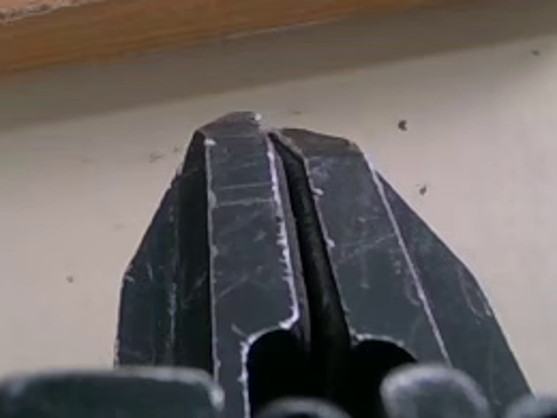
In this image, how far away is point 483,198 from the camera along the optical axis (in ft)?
0.533

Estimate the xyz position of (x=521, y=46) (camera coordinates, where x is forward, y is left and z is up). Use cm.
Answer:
(17.8, -5.0, 3.4)

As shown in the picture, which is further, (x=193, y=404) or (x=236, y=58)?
(x=236, y=58)

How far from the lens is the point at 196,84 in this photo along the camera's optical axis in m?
0.166

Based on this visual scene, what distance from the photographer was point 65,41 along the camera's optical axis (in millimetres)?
149

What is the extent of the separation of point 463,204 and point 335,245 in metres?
0.095

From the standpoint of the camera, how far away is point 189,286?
6.8cm

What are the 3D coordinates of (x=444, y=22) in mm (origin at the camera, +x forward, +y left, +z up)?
(178, -35, 39)

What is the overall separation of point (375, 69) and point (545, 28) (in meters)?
0.039

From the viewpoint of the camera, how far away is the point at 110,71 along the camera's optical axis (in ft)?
0.543

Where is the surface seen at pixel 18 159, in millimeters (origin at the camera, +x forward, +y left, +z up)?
(157, 49, 9)

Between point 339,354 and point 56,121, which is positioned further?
point 56,121

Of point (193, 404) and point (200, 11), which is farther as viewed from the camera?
point (200, 11)

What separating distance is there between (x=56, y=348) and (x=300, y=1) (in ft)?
0.252

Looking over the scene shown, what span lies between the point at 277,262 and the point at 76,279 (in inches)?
3.50

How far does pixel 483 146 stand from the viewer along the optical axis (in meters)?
0.167

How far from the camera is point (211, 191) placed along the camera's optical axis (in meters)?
0.074

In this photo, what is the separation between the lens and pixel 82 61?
0.156 metres

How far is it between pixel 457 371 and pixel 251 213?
0.069ft

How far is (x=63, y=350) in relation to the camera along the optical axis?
0.145 metres
